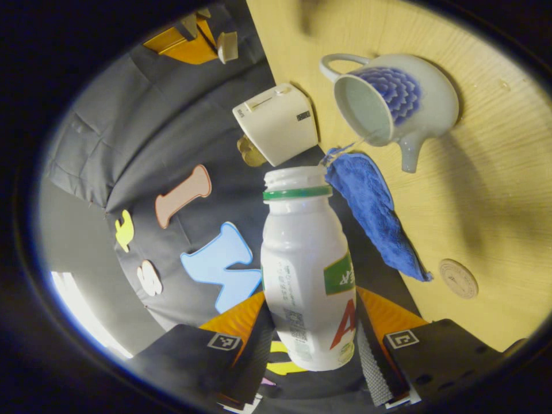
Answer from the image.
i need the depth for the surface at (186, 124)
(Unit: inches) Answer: 24.8
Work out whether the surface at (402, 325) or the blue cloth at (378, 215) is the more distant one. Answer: blue cloth at (378, 215)
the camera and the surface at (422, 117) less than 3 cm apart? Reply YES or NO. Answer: NO
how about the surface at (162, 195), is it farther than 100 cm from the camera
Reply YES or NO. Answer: NO
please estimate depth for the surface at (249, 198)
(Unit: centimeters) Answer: 59.2
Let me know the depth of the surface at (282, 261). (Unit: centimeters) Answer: 8.8
